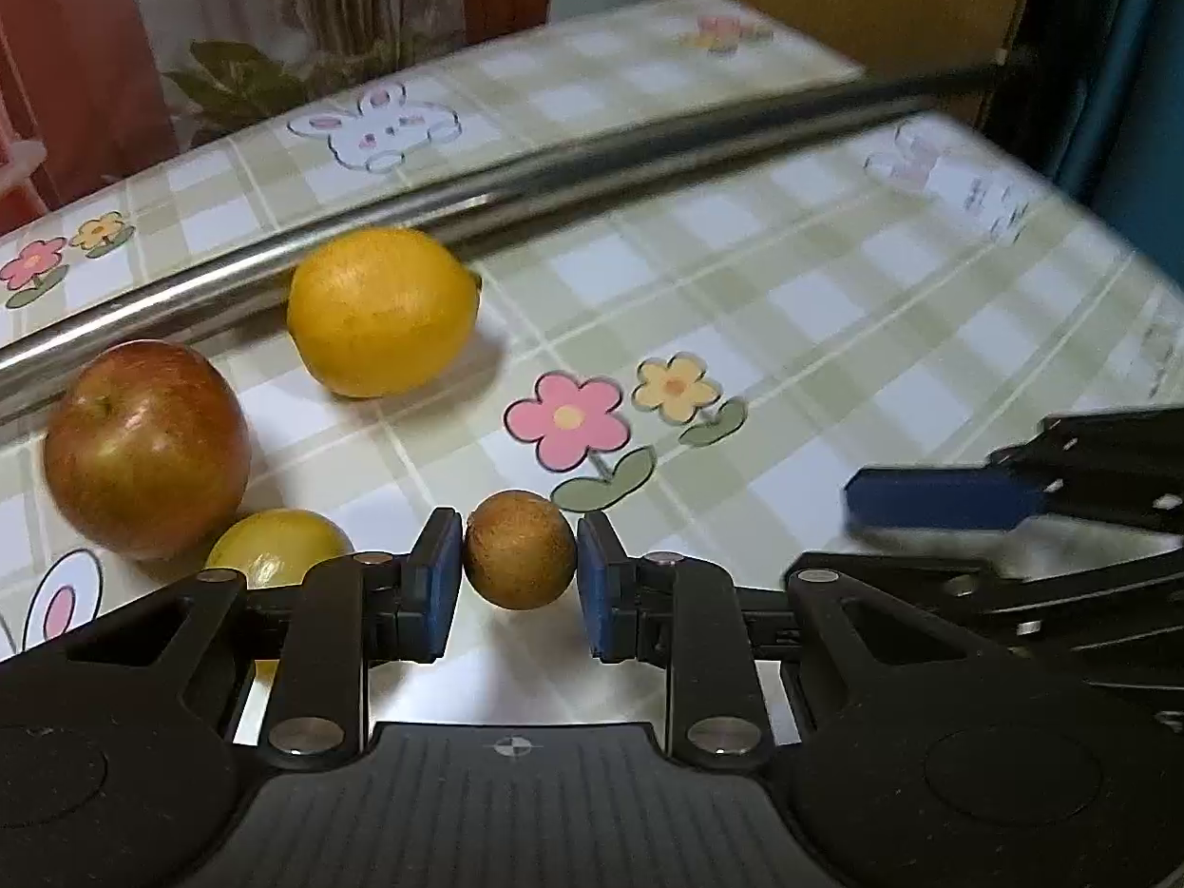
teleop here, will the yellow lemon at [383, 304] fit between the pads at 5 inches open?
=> yep
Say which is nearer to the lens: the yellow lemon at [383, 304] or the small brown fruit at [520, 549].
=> the small brown fruit
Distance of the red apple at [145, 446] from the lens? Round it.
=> 7 inches
